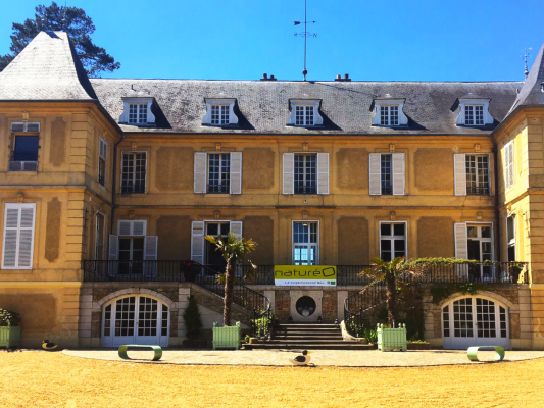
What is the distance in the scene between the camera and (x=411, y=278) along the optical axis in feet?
63.7

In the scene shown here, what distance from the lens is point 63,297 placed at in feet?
62.4

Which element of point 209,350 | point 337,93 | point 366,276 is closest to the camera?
point 209,350

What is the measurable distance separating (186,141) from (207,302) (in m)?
6.02

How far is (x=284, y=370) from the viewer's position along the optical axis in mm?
13580

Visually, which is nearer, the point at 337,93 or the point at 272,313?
the point at 272,313

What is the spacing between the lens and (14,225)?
19.2 meters

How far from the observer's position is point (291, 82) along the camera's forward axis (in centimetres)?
2593

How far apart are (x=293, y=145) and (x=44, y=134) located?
7.84 meters

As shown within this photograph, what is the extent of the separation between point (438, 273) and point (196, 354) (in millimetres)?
7827

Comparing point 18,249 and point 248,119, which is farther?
point 248,119

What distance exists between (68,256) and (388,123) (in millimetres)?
11282

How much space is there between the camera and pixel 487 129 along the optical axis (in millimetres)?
22629

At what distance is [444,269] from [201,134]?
29.4ft

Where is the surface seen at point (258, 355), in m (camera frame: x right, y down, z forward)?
(-0.31, 3.55, 15.92)

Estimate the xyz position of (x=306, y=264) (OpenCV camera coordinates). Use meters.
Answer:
(1.12, 1.96, 21.88)

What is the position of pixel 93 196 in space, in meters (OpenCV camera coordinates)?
(-5.20, -0.22, 20.02)

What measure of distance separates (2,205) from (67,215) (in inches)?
73.9

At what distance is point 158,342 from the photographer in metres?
19.5

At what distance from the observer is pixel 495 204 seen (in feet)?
72.6

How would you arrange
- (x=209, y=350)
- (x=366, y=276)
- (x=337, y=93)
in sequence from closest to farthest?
1. (x=209, y=350)
2. (x=366, y=276)
3. (x=337, y=93)

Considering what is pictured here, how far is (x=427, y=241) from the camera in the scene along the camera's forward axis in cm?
2208
